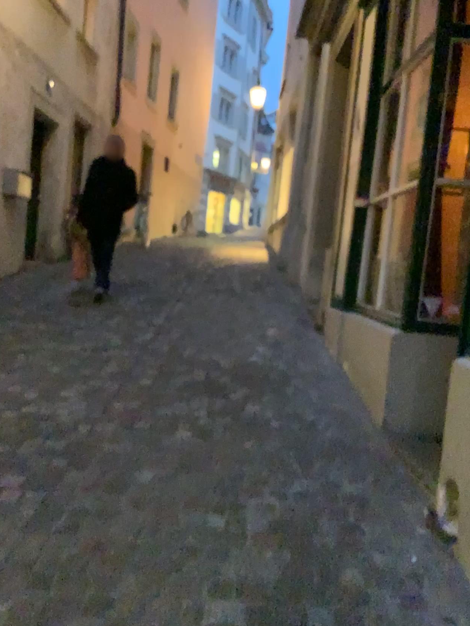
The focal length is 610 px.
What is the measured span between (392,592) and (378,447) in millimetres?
1177

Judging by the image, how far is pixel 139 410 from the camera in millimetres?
3376

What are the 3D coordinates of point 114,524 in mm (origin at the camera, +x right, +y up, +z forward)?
(-439, -767, 2236)

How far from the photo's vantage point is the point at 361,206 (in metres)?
4.41

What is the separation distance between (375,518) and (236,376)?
5.88ft

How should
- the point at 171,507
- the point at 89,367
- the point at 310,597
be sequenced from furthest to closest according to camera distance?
1. the point at 89,367
2. the point at 171,507
3. the point at 310,597

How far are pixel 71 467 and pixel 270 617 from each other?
1206 mm

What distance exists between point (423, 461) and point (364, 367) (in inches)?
40.1

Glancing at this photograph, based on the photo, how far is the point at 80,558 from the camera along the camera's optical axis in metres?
2.02

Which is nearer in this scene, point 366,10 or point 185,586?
point 185,586

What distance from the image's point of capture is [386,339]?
3465 mm

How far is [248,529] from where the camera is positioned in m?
2.25

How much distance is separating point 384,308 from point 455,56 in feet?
6.38

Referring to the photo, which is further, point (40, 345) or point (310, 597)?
point (40, 345)

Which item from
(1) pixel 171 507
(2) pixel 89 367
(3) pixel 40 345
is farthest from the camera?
(3) pixel 40 345

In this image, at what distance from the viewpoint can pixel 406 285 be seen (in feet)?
11.6

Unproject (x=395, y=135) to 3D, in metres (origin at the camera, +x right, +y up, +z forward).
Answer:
(1.10, 1.22, 4.18)

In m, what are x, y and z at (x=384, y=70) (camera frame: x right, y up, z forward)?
(1.02, 1.67, 4.16)

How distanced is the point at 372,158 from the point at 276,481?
103 inches

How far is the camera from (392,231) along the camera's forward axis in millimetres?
4335

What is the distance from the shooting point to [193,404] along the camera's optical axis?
11.5ft

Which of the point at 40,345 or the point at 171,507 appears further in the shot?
the point at 40,345

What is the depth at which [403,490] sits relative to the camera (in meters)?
2.62
